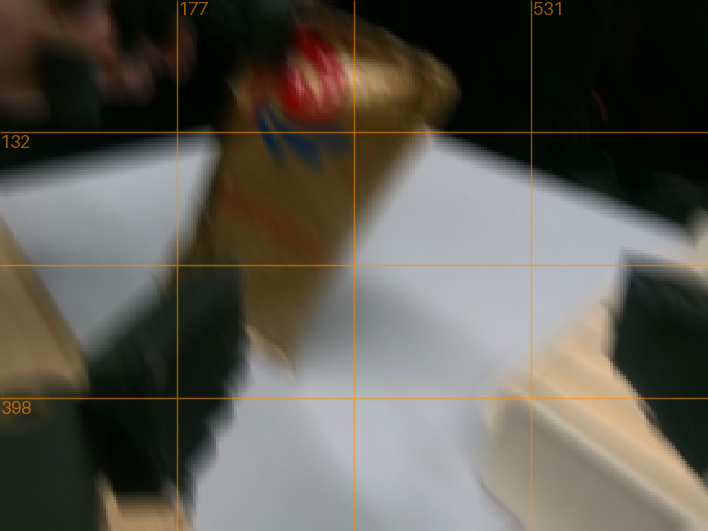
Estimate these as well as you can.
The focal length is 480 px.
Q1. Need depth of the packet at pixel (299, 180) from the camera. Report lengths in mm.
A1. 230 mm

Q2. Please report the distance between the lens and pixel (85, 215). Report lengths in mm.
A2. 477 mm

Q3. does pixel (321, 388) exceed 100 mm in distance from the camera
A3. yes

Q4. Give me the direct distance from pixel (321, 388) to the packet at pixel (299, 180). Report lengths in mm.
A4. 139 mm

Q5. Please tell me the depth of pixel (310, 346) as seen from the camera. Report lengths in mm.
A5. 335 mm

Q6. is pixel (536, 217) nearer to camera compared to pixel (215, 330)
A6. no

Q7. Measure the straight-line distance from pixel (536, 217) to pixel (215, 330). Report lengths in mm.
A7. 464 mm

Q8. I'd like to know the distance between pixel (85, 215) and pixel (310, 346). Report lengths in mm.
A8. 289 mm

